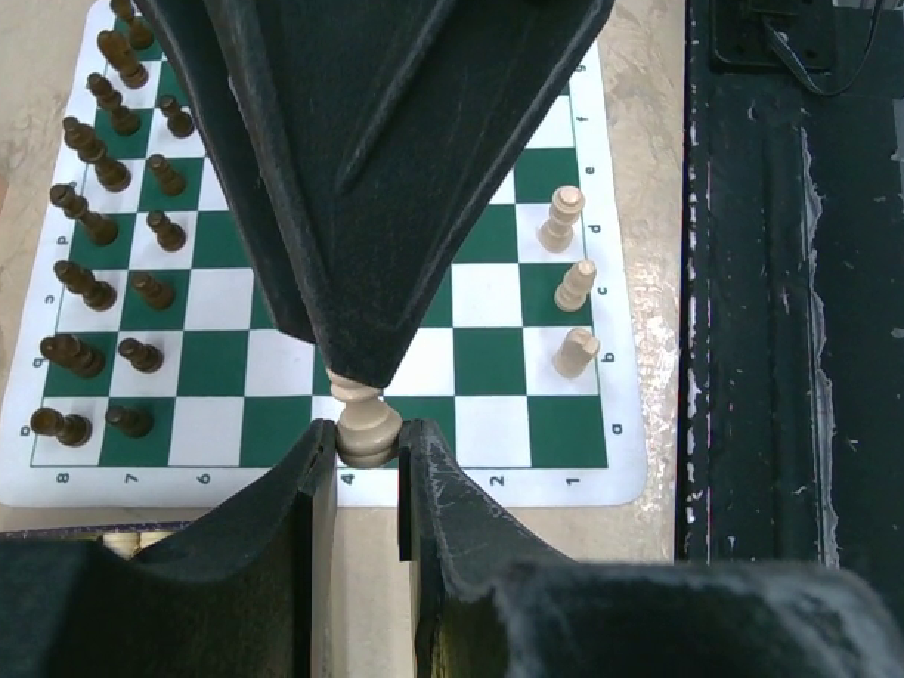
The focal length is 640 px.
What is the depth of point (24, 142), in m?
0.394
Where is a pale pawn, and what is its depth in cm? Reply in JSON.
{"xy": [370, 423], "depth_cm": 13.6}
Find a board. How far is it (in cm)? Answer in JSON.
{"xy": [539, 427], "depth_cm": 32.0}
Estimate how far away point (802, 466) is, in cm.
30.4
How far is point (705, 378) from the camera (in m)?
0.322
